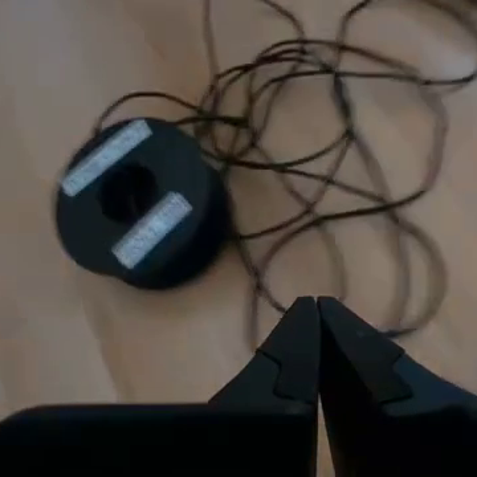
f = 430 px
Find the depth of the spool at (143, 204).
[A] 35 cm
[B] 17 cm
B
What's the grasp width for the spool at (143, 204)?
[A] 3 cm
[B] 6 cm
B
